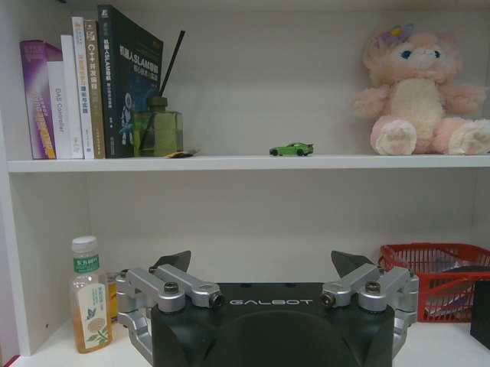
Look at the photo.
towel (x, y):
No towel in this image.
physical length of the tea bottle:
208 mm.
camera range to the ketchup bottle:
No ketchup bottle in this image.
